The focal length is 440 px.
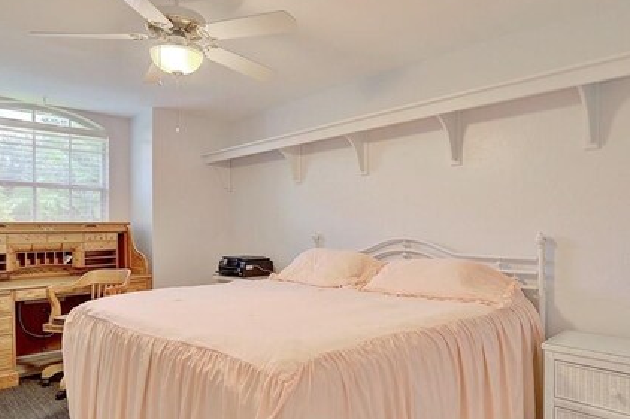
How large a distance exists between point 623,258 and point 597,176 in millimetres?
468

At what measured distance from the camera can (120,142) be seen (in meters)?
4.83

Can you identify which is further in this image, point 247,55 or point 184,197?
point 184,197

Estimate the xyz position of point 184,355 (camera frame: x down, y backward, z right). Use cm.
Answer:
(54, -161, -48)

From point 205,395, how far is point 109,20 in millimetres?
2122

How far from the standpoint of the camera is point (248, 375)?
1382 millimetres

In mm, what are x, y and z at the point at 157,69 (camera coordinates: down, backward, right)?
(-739, -2356, -835)

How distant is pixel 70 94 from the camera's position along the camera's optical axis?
3914 mm

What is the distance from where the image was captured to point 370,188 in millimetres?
3658

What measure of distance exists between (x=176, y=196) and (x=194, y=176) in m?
0.30

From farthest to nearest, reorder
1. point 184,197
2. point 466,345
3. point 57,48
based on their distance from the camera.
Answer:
point 184,197
point 57,48
point 466,345

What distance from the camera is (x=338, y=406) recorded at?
1388 millimetres

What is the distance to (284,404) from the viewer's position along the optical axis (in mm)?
1248

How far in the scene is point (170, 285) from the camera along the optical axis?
14.7 feet

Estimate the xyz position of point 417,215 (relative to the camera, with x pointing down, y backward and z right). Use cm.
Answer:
(5, -333, 76)

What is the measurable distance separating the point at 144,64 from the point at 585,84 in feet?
9.28

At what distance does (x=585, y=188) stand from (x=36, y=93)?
427 centimetres

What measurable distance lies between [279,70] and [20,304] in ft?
10.3

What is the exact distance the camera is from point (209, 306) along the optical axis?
227 cm

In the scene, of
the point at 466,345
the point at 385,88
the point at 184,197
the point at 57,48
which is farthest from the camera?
the point at 184,197

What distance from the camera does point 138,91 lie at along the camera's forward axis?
12.7 feet

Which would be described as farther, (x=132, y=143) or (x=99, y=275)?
(x=132, y=143)

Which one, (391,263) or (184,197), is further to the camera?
(184,197)
